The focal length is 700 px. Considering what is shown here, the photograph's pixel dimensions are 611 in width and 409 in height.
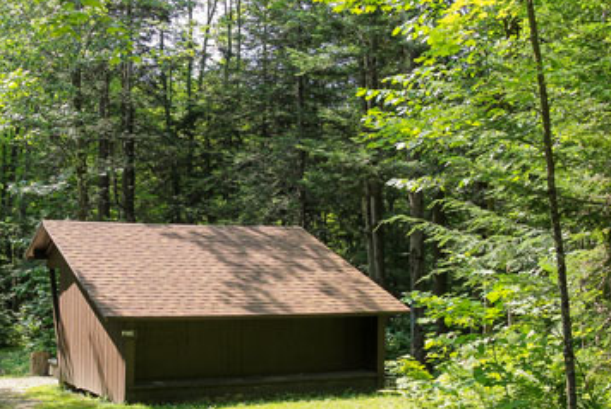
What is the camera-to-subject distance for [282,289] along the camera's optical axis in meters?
15.9

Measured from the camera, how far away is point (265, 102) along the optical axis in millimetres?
26714

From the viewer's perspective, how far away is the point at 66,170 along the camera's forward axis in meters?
25.8

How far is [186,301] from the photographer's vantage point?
46.7 ft

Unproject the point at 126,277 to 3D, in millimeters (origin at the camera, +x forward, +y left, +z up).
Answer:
(14574, 3844, -1558)

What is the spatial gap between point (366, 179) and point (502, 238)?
1136cm

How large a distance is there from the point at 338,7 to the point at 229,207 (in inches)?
740

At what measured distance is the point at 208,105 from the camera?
29.1 m

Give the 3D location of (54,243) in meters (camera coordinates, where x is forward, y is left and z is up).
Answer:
(15.27, 5.71, -0.86)

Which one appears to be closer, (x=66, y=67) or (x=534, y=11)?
(x=534, y=11)

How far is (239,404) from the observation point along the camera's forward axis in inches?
536

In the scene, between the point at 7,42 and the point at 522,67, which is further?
the point at 7,42

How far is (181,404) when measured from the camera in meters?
13.5

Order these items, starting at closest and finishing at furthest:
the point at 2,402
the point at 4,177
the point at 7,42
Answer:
the point at 2,402, the point at 7,42, the point at 4,177

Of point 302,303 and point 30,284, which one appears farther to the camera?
point 30,284

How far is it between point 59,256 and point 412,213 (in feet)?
30.2

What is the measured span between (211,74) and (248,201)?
14.1 metres

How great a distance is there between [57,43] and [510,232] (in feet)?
61.5

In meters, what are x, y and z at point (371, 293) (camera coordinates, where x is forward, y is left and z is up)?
(16.80, -1.50, -2.10)

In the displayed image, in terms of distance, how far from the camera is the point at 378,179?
20803 millimetres

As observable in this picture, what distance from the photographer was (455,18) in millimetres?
8254

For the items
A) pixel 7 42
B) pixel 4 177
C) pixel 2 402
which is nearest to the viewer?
pixel 2 402

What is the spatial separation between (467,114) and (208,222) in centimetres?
2177
